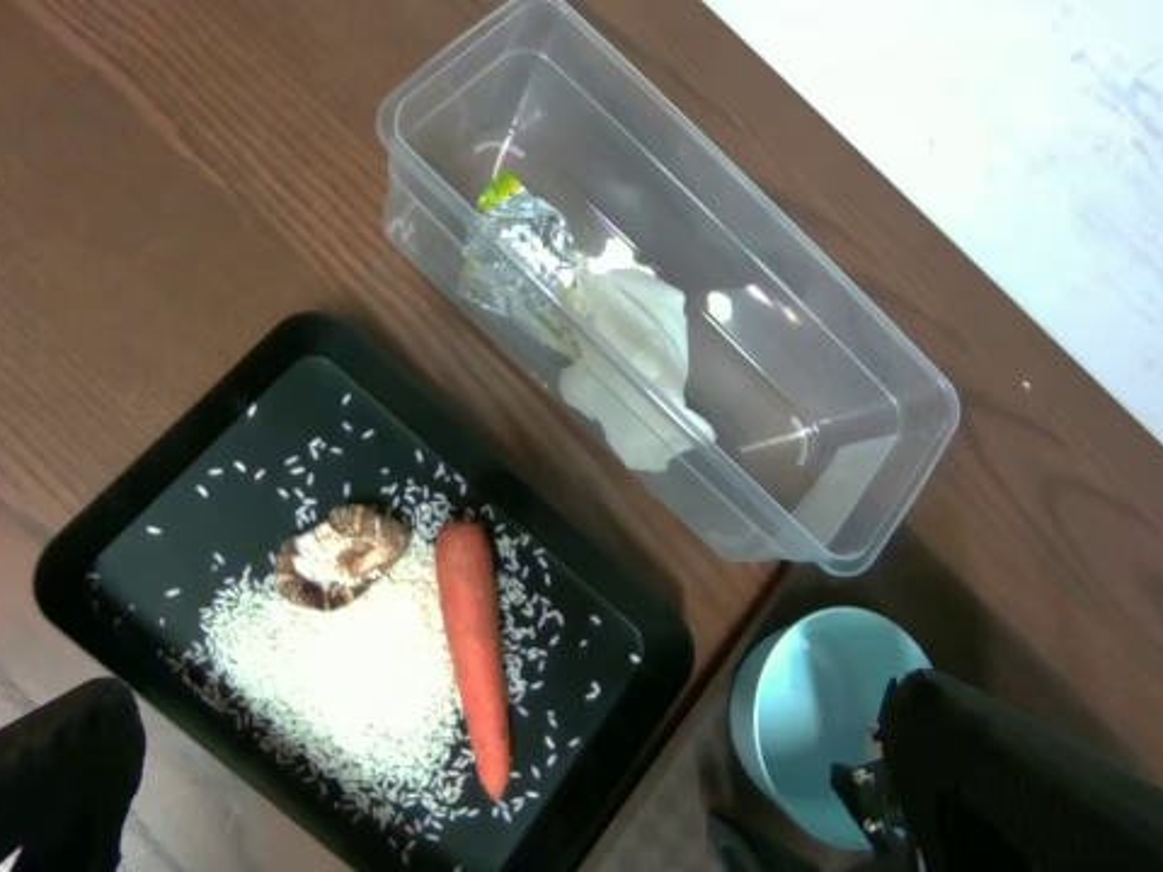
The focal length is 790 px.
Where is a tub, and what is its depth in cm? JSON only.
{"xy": [800, 412], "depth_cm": 49.6}
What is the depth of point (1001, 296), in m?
0.576
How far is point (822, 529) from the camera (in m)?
0.414
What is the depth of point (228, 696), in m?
0.372
